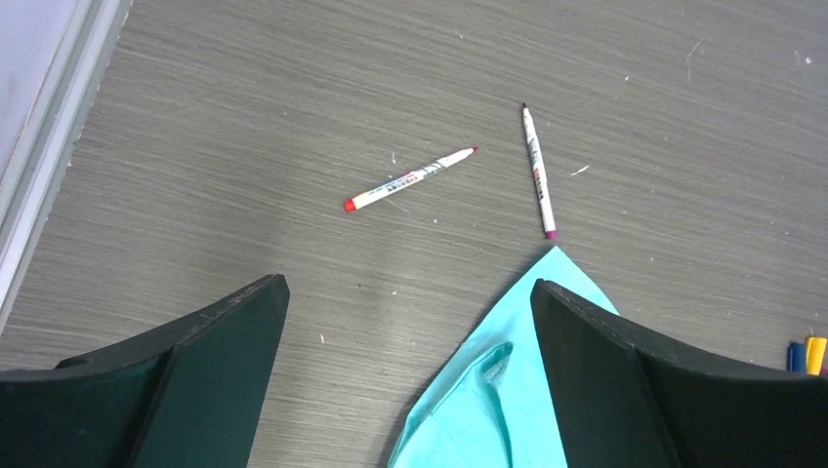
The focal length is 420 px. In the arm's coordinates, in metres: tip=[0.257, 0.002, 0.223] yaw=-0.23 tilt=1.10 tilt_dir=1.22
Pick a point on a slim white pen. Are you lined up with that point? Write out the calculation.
Slim white pen: at (533, 145)
Spot straight below the gripper: (353, 309)
Error right in the picture ~ 0.164 m
Error up in the picture ~ 0.154 m
Picture right, in the arm's axes = (cos(yaw), sin(yaw)) = (cos(-0.23), sin(-0.23)) = (0.974, -0.228)
Picture up, in the arm's axes = (-sin(yaw), cos(yaw)) = (0.228, 0.974)
Move = error right * picture right + error up * picture up = 0.164 * (0.974, -0.228) + 0.154 * (0.228, 0.974) = (0.195, 0.113) m
New position = tip + move = (0.257, 0.002) + (0.195, 0.113) = (0.452, 0.115) m
Distance to move = sqrt(0.195**2 + 0.113**2) = 0.225 m
Lined up (within 0.02 m)? 0.225 >= 0.02, so no
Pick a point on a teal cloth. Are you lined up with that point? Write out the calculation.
Teal cloth: at (481, 423)
Spot straight below the gripper: (353, 309)
Error right in the picture ~ 0.097 m
Error up in the picture ~ -0.087 m
Picture right, in the arm's axes = (cos(yaw), sin(yaw)) = (cos(-0.23), sin(-0.23)) = (0.974, -0.228)
Picture up, in the arm's axes = (-sin(yaw), cos(yaw)) = (0.228, 0.974)
Move = error right * picture right + error up * picture up = 0.097 * (0.974, -0.228) + (-0.087) * (0.228, 0.974) = (0.075, -0.107) m
New position = tip + move = (0.257, 0.002) + (0.075, -0.107) = (0.332, -0.105) m
Distance to move = sqrt(0.075**2 + (-0.107)**2) = 0.131 m
Lined up (within 0.02 m)? 0.131 >= 0.02, so no
